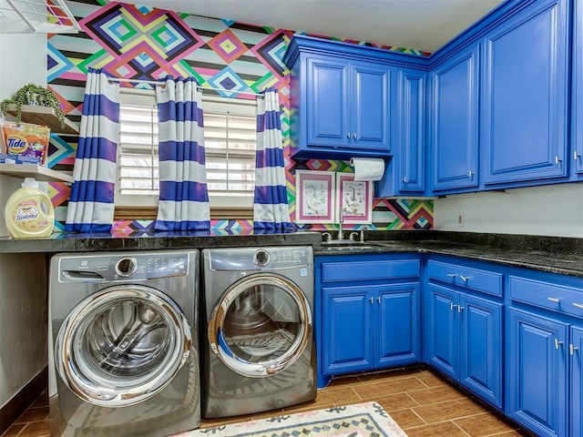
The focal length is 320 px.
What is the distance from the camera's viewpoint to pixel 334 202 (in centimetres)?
278

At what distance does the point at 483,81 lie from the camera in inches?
83.8

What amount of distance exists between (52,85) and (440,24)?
292cm

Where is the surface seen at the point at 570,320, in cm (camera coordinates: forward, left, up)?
(138, -120, -44)

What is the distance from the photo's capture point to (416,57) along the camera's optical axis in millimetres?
2586

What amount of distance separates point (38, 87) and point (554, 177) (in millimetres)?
2909

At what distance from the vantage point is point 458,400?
1.92m

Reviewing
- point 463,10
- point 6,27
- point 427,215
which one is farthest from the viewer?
point 427,215

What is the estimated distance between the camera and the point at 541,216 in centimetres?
206

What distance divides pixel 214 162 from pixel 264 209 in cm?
54

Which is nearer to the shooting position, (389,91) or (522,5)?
(522,5)

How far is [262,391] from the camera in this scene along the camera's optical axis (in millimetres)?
1790

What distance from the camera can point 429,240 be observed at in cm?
293

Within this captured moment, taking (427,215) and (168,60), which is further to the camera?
(427,215)

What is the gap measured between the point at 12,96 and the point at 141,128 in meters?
0.74

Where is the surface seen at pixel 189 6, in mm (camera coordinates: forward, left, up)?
(2385, 757, 1579)

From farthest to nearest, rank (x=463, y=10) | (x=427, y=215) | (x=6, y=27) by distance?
(x=427, y=215) > (x=463, y=10) > (x=6, y=27)

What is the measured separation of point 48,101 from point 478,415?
3.00 metres

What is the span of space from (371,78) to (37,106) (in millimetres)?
2200

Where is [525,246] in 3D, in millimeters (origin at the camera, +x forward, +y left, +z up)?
(2133, -1557, -185)

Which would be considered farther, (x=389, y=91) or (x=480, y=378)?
(x=389, y=91)

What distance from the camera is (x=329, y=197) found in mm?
2762

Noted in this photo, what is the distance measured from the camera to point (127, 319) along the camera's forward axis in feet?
5.59
